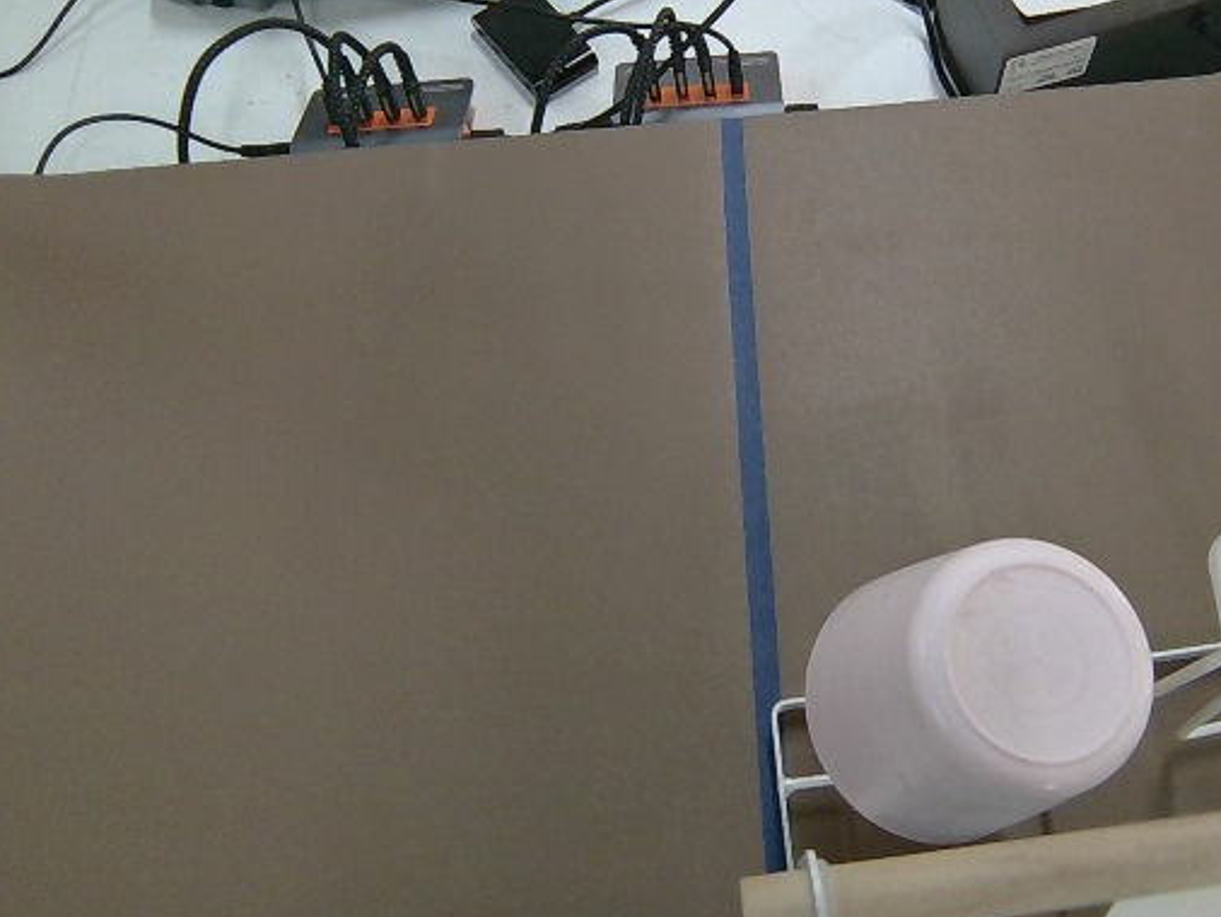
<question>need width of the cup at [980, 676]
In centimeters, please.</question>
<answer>6.1 centimeters</answer>
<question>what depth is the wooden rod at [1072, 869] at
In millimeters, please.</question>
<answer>214 millimeters</answer>
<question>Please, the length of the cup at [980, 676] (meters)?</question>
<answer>0.086 meters</answer>
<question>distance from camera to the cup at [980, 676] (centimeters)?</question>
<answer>24.7 centimeters</answer>
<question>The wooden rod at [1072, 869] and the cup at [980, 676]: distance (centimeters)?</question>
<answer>4.5 centimeters</answer>
